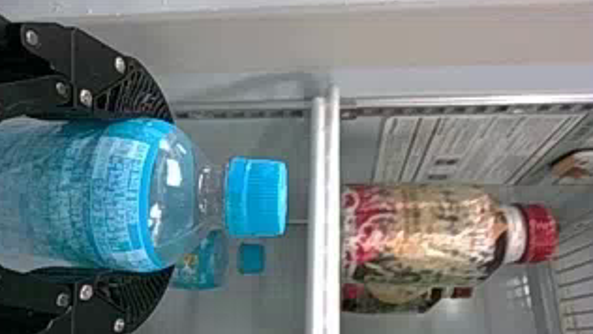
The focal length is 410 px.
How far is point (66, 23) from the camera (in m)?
0.224
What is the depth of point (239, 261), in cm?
40.7
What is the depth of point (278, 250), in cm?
56.8
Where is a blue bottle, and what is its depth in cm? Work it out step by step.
Position in the image: (92, 194)
Opposite edges: (124, 122), (124, 269)
Size in pixels = 269 - 122 = 147 px
Physical size ≈ 5.4 cm
Depth = focal length * physical size / size in pixels = 410 * 5.4 / 147 = 15.1 cm
